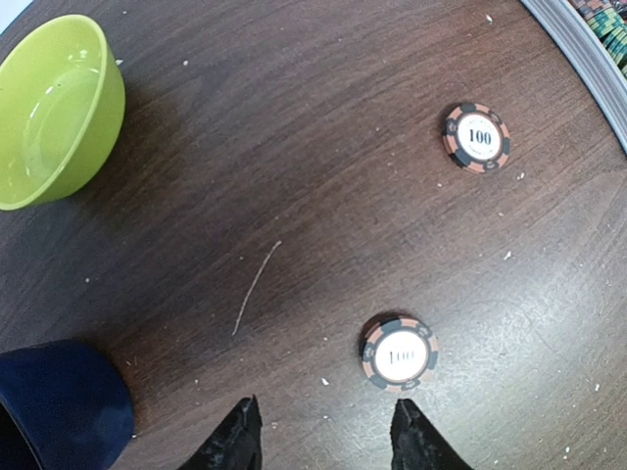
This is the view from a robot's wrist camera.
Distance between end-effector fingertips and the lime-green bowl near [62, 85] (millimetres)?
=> 240 mm
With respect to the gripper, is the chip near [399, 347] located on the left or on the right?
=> Right
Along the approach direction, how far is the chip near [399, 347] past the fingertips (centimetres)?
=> 6.0 cm
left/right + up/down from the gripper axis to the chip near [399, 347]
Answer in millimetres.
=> Right by 37 mm, down by 25 mm
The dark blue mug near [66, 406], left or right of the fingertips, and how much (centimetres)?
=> Left by 11.8 cm
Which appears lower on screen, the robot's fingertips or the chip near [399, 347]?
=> The robot's fingertips
